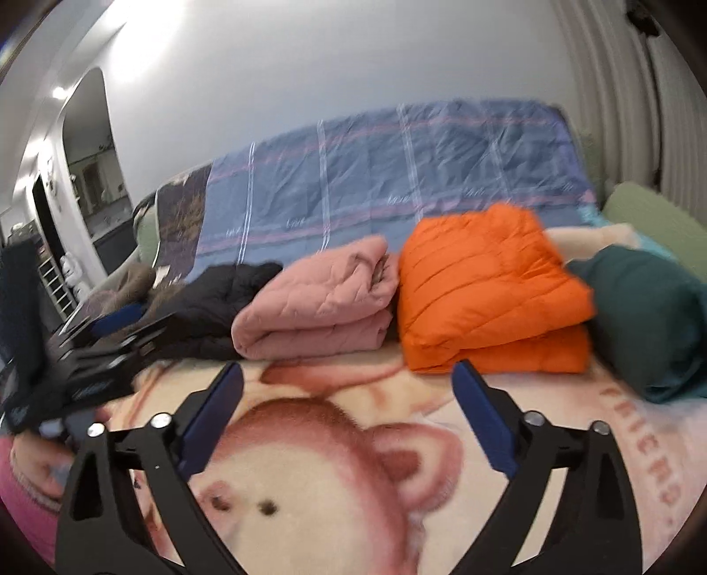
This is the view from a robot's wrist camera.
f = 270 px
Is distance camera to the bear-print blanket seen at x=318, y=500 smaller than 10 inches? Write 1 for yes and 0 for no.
1

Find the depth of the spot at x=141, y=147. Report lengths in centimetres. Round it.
120 centimetres

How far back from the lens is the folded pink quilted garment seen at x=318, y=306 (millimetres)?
326 millimetres

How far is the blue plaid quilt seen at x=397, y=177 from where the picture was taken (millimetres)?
857 millimetres

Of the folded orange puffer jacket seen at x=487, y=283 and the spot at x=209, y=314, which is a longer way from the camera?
The spot at x=209, y=314

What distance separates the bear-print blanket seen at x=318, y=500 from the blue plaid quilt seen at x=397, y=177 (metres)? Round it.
0.89 metres

